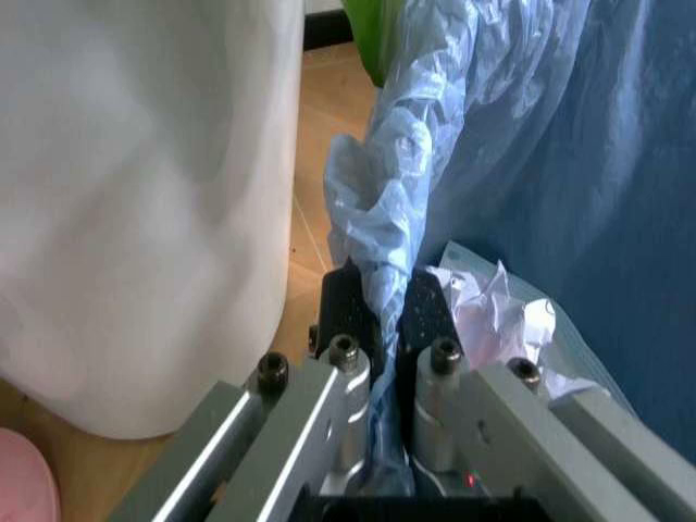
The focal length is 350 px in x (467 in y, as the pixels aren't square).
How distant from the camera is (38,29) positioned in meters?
0.13

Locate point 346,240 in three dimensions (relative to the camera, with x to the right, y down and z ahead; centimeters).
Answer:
(0.0, -0.5, 11.7)

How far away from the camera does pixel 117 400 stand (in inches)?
13.24

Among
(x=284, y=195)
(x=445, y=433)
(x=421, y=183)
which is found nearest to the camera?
(x=445, y=433)

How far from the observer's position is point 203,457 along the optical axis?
7.0cm

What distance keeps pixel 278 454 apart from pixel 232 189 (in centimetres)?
20.5

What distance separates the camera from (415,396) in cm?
9.9

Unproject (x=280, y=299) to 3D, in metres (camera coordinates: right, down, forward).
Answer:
(-0.086, 0.036, 0.464)

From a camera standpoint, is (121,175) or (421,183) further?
(121,175)

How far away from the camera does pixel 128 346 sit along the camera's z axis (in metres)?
0.28

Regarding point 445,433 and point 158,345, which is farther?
point 158,345

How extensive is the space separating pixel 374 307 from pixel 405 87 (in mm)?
61

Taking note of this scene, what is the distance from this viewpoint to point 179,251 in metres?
0.25

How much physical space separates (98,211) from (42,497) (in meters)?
0.32

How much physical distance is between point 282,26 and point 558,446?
0.22 meters

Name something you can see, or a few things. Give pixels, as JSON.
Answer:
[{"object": "trash bin", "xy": [543, 162]}]

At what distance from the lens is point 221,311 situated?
12.82 inches

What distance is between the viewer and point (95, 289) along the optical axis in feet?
0.75
